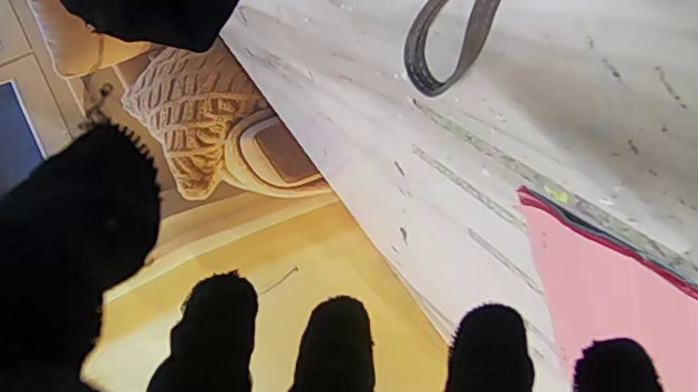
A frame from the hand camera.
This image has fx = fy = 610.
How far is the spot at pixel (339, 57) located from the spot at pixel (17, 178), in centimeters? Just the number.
43.6
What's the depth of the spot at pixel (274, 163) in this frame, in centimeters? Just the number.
67.1
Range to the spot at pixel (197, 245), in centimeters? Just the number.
59.8
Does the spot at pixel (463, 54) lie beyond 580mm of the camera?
No
